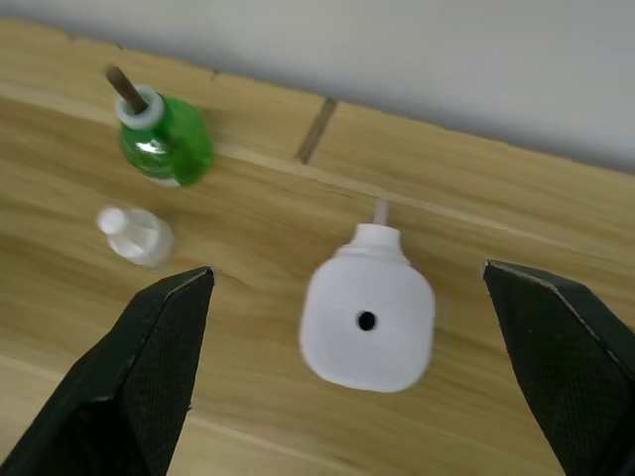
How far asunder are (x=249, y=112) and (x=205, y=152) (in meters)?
0.042

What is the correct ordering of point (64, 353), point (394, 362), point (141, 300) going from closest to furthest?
point (141, 300) < point (394, 362) < point (64, 353)

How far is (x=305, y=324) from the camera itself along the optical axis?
173 millimetres

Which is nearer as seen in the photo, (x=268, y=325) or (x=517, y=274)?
(x=517, y=274)

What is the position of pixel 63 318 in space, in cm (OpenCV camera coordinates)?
(-14.1, 4.4, 21.3)

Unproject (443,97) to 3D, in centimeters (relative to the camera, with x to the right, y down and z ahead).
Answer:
(7.7, -8.8, 23.9)

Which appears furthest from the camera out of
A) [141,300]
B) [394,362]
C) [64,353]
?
[64,353]

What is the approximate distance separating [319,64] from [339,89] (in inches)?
0.91

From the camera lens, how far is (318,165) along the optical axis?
230 millimetres

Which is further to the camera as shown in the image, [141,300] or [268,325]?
[268,325]

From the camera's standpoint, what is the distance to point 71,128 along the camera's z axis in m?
0.236

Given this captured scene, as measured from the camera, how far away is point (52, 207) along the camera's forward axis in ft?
0.740

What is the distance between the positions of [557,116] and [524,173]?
3.9cm

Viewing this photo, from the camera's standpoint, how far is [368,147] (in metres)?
0.233

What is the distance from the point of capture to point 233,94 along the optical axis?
0.239 meters

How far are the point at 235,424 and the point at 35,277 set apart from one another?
14.0 centimetres

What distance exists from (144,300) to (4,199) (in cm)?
22.1

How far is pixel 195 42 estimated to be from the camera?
0.818ft

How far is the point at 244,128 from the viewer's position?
23.4 centimetres

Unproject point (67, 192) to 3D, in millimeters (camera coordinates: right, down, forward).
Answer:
(-148, -28, 227)

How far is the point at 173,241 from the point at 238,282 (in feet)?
0.142

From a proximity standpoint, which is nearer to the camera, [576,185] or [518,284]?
[518,284]

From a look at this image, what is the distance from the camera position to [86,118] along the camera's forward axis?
237mm
